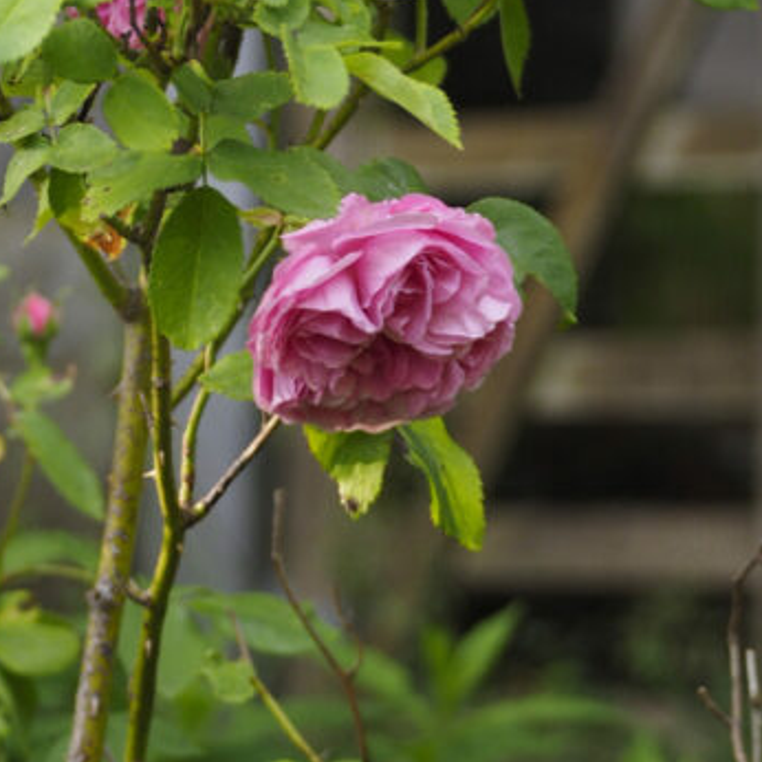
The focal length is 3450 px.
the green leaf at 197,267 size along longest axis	5.5 cm
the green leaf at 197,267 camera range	117.5 cm
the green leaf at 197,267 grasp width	3.2 cm
